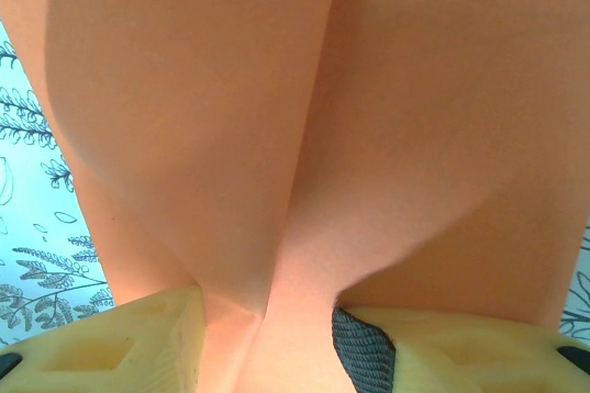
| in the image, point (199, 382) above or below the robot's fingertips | Below. |
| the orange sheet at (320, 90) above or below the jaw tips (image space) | Above. |
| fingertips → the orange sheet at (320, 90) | 52 mm. |
